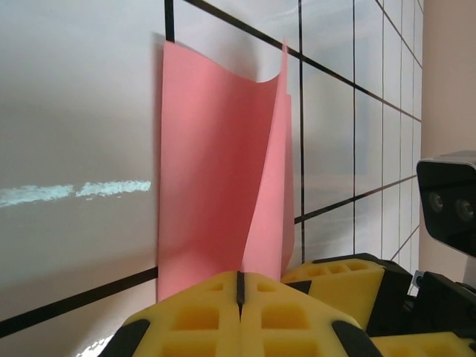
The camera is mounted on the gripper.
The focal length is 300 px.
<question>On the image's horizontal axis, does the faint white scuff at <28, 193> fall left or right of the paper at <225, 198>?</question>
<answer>left</answer>
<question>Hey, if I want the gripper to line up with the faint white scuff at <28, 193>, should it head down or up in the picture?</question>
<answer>up</answer>
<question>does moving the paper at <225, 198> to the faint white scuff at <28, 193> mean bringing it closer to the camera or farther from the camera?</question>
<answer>closer</answer>
